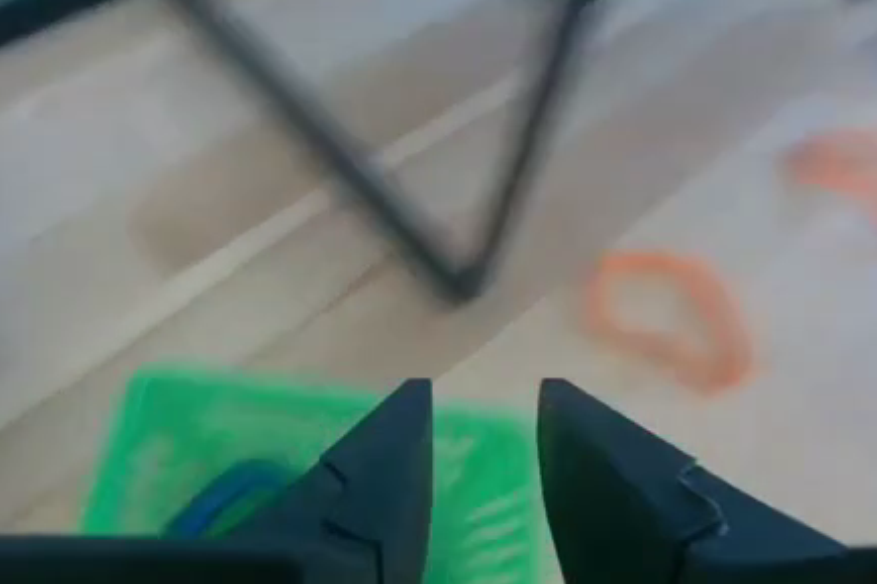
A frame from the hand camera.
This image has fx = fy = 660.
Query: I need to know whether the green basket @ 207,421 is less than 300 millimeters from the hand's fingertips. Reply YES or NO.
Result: YES.
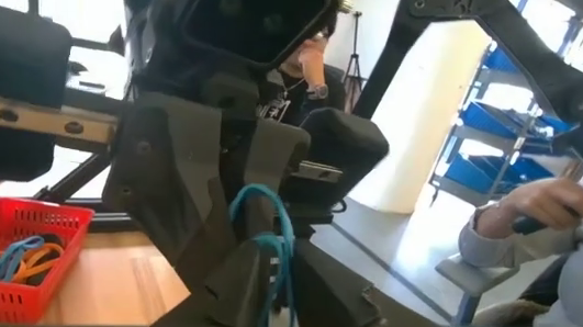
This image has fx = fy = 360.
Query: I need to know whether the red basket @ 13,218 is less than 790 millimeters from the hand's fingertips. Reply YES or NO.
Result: YES.
